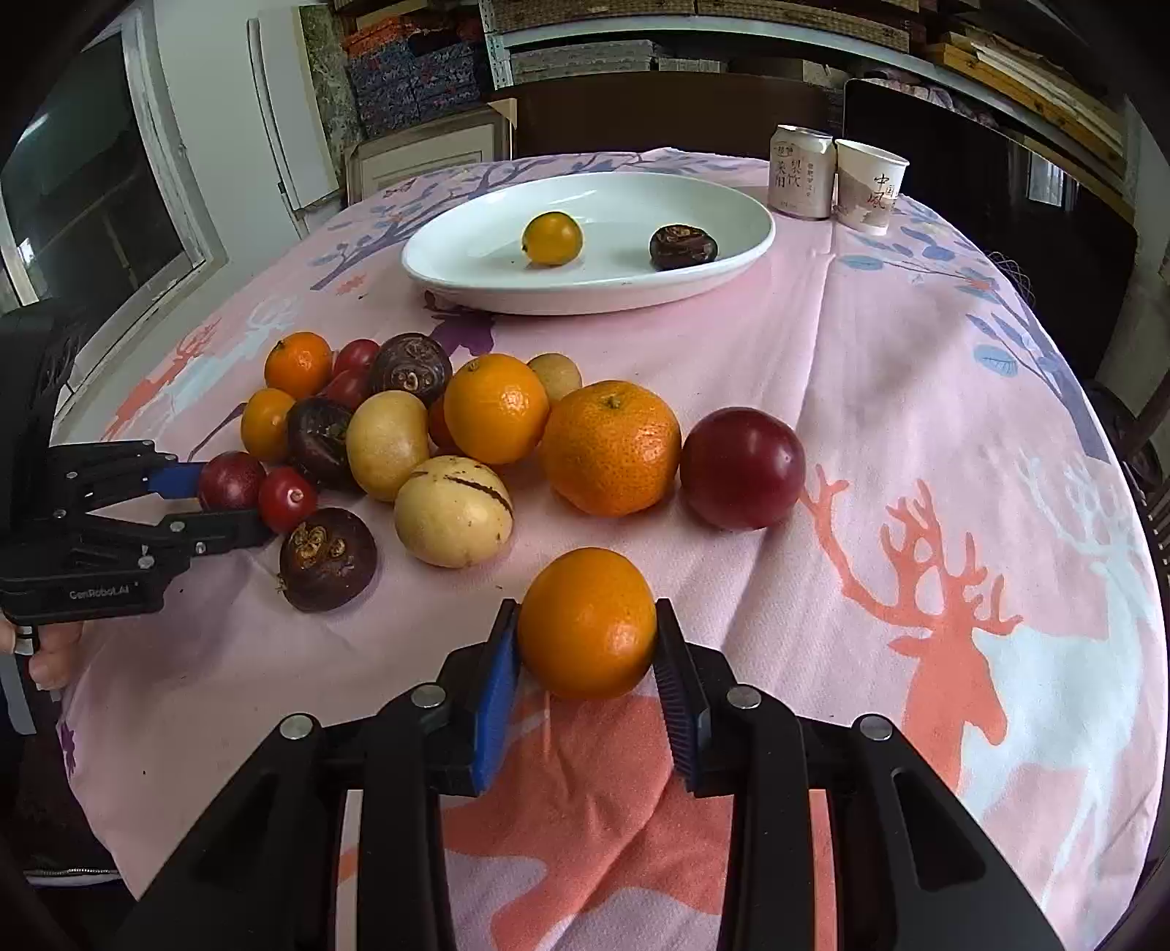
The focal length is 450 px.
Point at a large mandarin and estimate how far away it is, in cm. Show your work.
Pixel: (611, 448)
Endpoints: (589, 515), (633, 383)
Size in pixels = √((633 - 589)² + (515 - 383)²) = 139 px
Real size ≈ 4.5 cm
Distance from the camera = focal length · real size / size in pixels = 450 · 4.5 / 139 = 14.6 cm
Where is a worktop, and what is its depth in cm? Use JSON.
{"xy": [915, 410], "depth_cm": 16.8}
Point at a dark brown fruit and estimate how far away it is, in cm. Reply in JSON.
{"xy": [682, 247], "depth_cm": 23.3}
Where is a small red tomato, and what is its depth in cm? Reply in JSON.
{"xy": [287, 500], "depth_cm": 15.5}
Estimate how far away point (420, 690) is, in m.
0.076
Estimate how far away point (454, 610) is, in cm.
14.1
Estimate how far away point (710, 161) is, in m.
0.448
